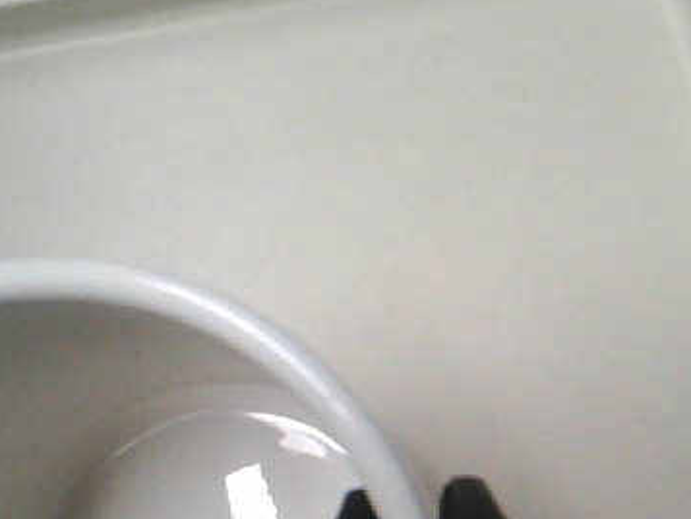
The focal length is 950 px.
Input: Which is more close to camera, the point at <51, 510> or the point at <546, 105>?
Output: Pretty sure it's the point at <51, 510>.
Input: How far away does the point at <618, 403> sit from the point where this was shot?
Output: Looks like 22.1 cm.
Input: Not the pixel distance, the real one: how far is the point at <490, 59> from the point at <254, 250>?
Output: Somewhere around 7.9 cm.
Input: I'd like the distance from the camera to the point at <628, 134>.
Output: Its depth is about 24.0 cm.
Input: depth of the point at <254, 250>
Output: It's roughly 23.8 cm from the lens.
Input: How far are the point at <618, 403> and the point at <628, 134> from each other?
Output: My estimate is 6.9 cm.
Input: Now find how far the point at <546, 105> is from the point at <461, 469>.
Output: Close to 9.5 cm.
